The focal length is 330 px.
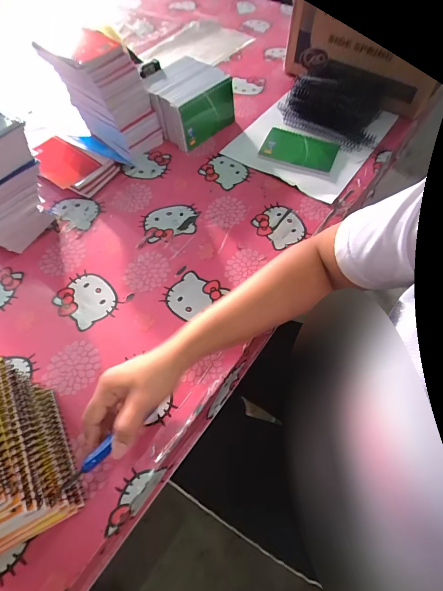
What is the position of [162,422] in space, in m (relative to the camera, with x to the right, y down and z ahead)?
(-0.067, 0.145, 0.370)

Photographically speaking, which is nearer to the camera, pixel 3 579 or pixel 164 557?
pixel 3 579

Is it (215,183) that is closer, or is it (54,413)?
(54,413)

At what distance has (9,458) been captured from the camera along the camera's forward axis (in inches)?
9.38

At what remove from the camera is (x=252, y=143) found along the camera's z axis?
613 millimetres

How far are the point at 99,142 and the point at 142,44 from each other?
1.477 ft

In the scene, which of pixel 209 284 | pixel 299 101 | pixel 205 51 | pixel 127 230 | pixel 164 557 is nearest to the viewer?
pixel 209 284

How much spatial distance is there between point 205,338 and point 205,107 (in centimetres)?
52.3

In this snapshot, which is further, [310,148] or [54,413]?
[310,148]

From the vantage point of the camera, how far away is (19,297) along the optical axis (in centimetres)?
44.8

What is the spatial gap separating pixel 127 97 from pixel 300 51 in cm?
40.8

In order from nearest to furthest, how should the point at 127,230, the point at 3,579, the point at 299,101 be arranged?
the point at 3,579 → the point at 127,230 → the point at 299,101

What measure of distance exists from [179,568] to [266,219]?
104.6cm

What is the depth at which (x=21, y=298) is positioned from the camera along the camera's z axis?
0.446m

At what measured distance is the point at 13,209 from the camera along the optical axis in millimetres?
432

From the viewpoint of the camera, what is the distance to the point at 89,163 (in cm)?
54.7

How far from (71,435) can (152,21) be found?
1046 millimetres

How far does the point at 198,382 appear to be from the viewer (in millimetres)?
395

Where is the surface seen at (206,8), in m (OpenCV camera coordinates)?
(-0.042, -0.831, 0.943)

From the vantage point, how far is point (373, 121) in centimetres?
63.0

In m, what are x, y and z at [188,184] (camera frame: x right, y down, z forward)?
(-0.056, -0.189, 0.557)

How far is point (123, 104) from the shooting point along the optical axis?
53.7 centimetres

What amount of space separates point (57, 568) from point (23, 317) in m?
0.282
